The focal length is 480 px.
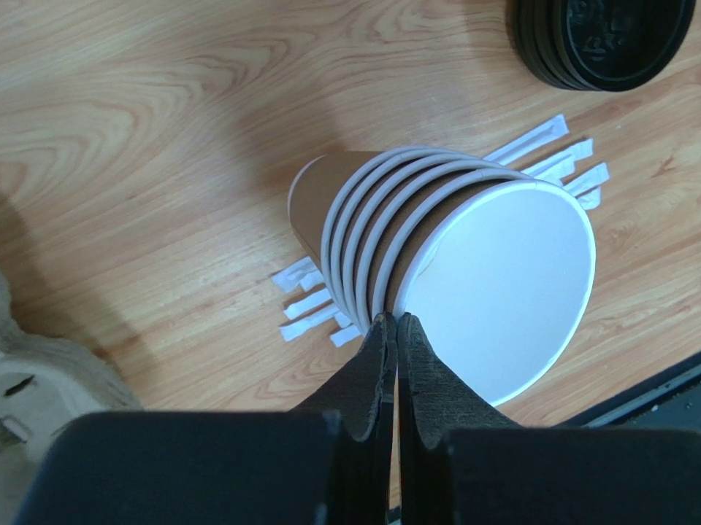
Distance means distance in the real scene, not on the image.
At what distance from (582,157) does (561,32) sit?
0.124 metres

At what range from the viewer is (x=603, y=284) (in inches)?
15.36

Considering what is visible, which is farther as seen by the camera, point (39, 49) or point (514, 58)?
point (514, 58)

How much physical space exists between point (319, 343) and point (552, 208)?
236mm

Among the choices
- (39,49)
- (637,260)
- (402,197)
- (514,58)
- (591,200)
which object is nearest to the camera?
(402,197)

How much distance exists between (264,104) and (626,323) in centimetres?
35.9

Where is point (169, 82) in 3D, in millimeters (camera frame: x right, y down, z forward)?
(-105, -106, 291)

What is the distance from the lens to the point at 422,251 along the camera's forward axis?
0.140 meters

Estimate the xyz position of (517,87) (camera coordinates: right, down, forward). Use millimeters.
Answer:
(118, -124, 324)

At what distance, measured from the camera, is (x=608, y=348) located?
414mm

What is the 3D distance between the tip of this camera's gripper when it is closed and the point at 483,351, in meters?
0.051

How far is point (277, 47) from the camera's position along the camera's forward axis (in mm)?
294

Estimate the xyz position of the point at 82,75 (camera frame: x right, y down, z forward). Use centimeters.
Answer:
(-15.0, -10.6, 28.4)

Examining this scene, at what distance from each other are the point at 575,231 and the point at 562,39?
0.143 m

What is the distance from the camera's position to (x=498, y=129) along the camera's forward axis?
1.089ft

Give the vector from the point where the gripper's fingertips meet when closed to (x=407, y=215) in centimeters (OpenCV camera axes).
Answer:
(0.4, -3.5, 0.3)

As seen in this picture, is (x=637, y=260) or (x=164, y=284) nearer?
(x=164, y=284)

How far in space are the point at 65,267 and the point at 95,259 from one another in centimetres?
1.8

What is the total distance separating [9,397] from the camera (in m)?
0.307

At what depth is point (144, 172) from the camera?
306mm

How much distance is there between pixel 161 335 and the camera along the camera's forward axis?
13.41 inches

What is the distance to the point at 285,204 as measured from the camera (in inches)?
12.80

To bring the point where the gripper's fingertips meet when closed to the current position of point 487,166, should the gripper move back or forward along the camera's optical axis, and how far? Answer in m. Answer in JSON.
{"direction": "forward", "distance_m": 0.021}

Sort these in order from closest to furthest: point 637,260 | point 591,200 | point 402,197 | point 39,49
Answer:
point 402,197 → point 39,49 → point 591,200 → point 637,260

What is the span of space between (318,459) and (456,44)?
327 millimetres

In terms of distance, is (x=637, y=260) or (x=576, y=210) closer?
(x=576, y=210)

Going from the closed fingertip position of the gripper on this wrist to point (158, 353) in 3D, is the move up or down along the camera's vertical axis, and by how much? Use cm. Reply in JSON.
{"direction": "down", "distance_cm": 4.3}
